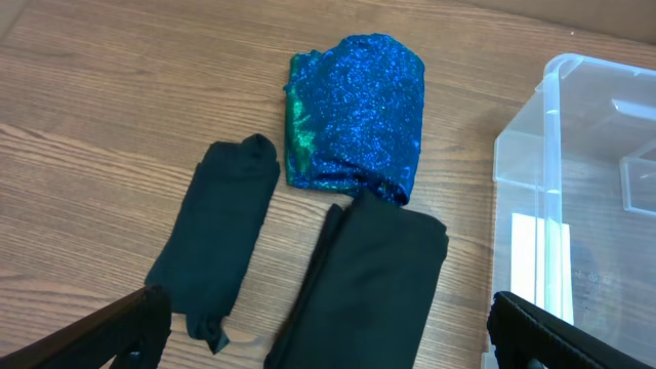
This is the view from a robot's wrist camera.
In this photo, the way the black cloth at pixel (201, 264) must go, left or right, to reach the container at pixel (575, 147) is right.
Left/right direction to push the sparkly blue cloth at pixel (354, 90) to the container at pixel (575, 147): right.
Vertical direction in the photo, the sparkly blue cloth at pixel (354, 90) to the container at pixel (575, 147): down.
